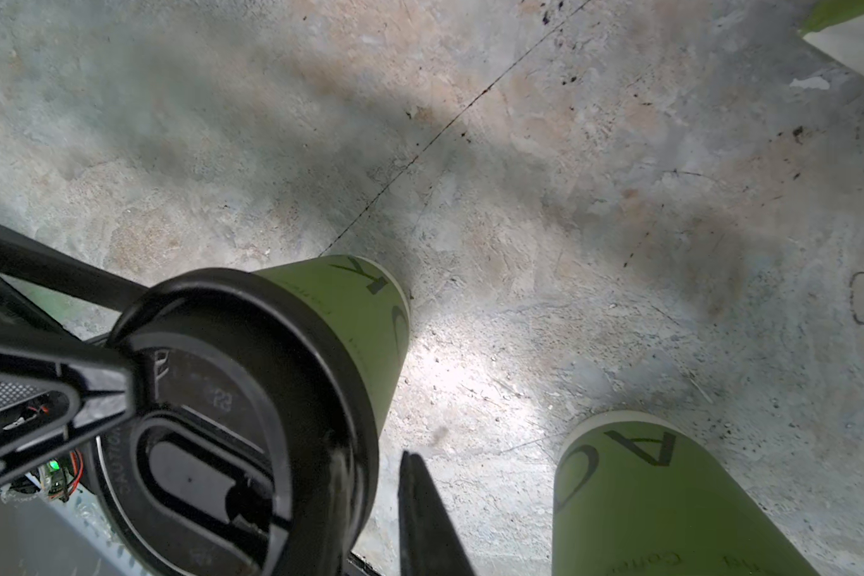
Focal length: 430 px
Could you check whether the lidless green cup at column 666, row 542 is right or left of the gripper in this image? right
I need the gripper to get closer to the lidless green cup at column 666, row 542. In the image, should it go down or up? down
